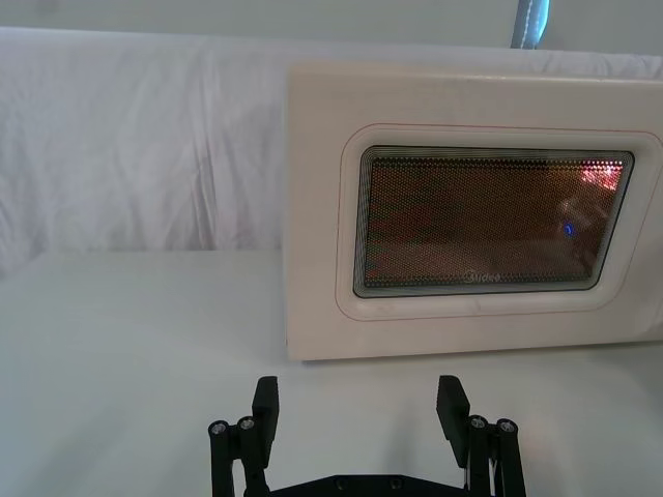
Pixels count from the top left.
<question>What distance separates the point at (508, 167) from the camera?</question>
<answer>319 mm</answer>
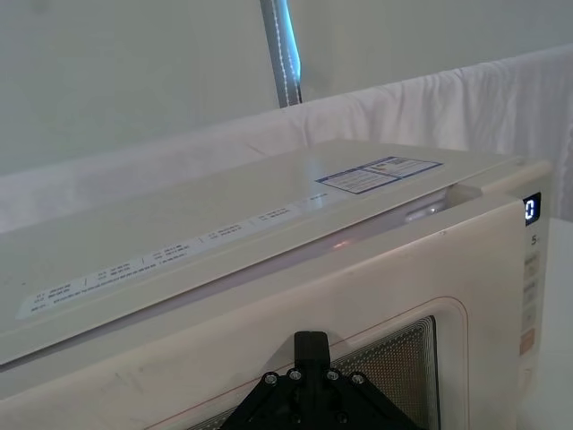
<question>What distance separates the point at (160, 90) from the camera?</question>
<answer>699 mm</answer>
